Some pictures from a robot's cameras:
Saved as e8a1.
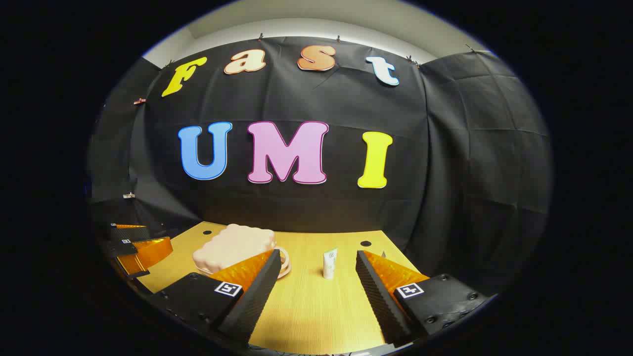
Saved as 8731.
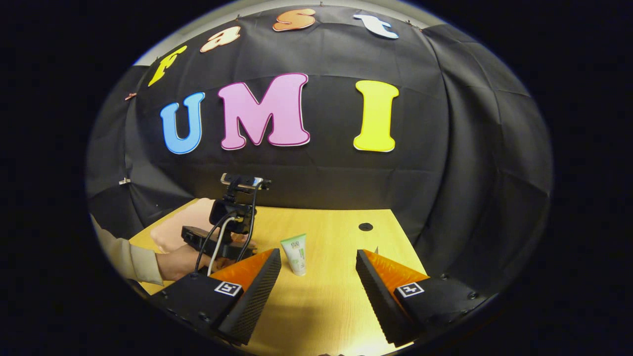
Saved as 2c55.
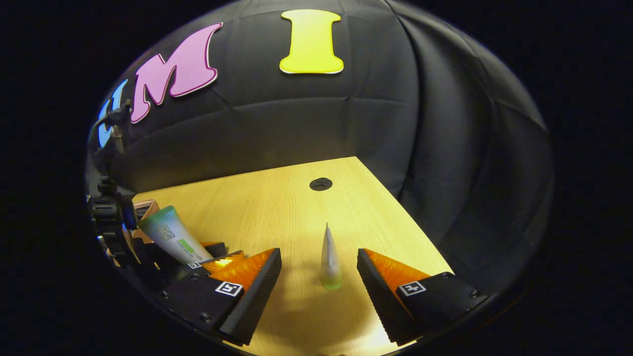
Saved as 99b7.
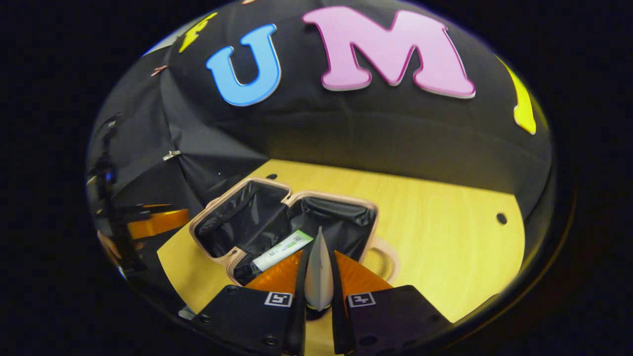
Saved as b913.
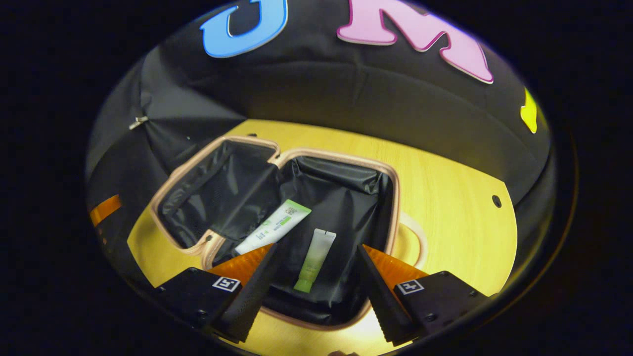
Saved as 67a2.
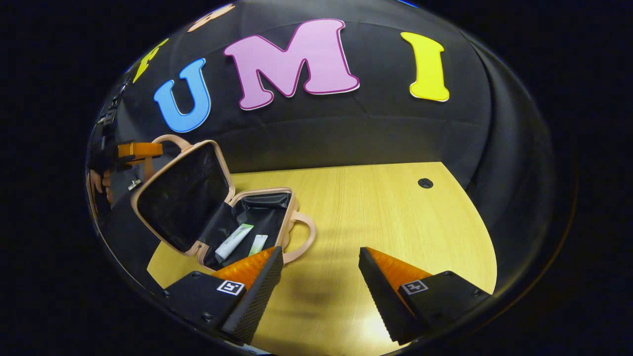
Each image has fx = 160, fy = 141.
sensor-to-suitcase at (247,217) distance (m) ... 0.46
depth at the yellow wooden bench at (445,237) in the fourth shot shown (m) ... 0.27
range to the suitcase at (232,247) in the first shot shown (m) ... 0.41
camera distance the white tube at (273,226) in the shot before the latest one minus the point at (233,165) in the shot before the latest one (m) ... -0.07
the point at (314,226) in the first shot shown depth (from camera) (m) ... 0.80
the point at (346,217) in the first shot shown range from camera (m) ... 0.79
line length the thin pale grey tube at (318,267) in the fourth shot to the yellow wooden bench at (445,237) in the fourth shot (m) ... 0.36
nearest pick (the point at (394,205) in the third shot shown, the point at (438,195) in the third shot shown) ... point at (394,205) in the third shot shown
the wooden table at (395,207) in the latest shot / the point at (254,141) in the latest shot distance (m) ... 0.52
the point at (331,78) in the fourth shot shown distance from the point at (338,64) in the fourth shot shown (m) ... 0.05
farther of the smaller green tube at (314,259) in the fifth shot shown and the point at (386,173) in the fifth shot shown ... point at (386,173) in the fifth shot shown
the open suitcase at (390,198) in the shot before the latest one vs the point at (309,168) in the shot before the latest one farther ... point at (309,168) in the shot before the latest one
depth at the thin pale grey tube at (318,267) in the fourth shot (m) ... 0.10
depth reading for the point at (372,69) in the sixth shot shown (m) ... 0.31
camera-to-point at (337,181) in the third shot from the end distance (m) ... 0.54
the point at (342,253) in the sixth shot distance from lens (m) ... 0.33
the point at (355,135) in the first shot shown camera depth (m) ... 0.70
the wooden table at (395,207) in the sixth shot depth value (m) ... 0.41
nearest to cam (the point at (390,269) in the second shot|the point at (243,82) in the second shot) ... point at (390,269) in the second shot
